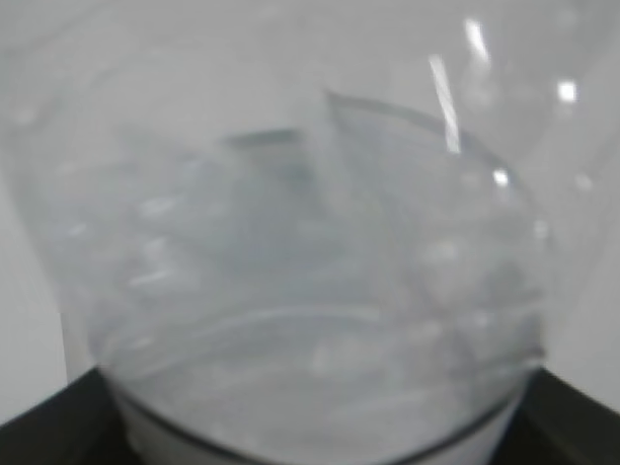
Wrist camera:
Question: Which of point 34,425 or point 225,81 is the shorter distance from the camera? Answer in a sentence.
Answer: Pretty sure it's point 34,425.

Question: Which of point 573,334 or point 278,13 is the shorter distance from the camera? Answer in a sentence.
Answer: Pretty sure it's point 573,334.

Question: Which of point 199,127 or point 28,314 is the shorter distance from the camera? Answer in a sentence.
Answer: Pretty sure it's point 199,127.

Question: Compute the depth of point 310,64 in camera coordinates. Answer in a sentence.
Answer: Its depth is about 0.345 metres.

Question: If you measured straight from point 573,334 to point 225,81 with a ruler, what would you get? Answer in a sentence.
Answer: It's about 0.273 metres.

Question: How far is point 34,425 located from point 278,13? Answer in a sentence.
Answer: I'd say 0.332 metres.

